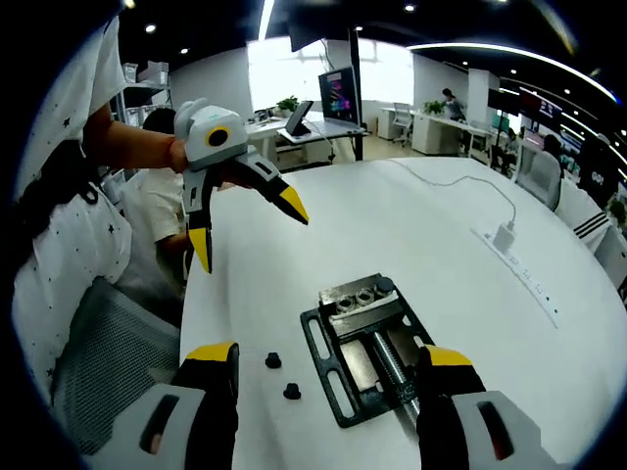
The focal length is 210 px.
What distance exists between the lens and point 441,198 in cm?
47.2

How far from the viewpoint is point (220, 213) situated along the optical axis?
473 mm

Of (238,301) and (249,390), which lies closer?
(249,390)

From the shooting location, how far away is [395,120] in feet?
10.78

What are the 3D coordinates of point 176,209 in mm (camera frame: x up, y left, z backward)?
(162, 594, -685)

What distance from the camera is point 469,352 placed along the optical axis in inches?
7.51

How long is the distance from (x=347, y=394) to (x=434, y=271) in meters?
0.23

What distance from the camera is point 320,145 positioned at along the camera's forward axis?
248.7 centimetres

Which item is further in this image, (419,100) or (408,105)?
(419,100)

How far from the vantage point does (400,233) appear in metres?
0.37

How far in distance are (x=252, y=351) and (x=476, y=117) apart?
5.43 m

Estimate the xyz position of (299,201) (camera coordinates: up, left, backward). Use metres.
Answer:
(0.056, 0.028, -0.240)

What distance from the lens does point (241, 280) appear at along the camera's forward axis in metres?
0.31

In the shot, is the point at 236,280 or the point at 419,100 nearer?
the point at 236,280

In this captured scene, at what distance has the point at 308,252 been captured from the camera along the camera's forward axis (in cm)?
35.0

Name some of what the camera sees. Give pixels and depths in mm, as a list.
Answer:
- vise [364, 343]: 203 mm

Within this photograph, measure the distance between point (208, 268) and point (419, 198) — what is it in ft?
1.58

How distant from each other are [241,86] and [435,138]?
3.63 metres
